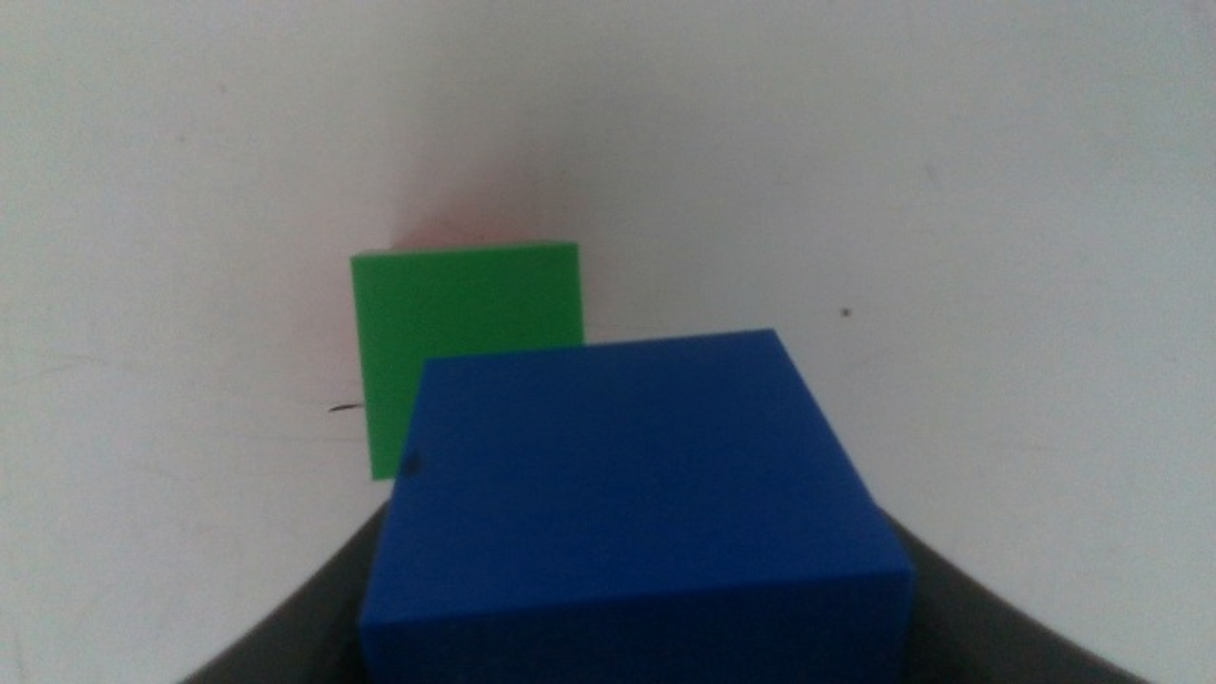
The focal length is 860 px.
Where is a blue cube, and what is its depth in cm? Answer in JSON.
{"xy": [635, 538], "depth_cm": 9.1}
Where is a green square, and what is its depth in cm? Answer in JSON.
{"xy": [470, 301], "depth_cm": 19.5}
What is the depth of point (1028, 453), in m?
0.333
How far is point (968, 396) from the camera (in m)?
0.325
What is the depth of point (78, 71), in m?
0.246
